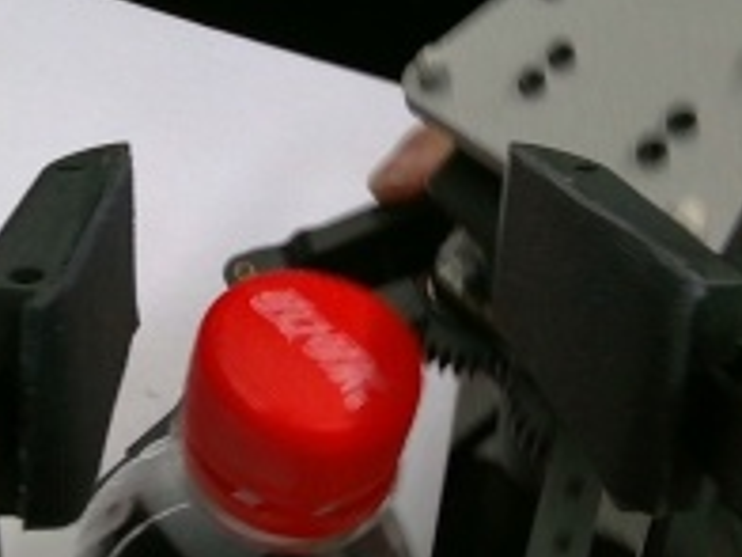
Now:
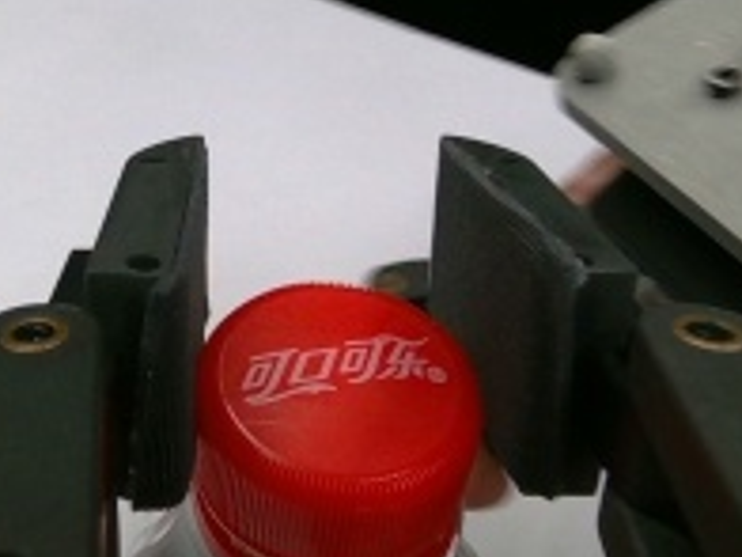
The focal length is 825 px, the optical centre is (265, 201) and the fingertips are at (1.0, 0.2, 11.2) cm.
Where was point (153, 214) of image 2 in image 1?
[52, 224]
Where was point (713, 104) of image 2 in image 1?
[522, 99]
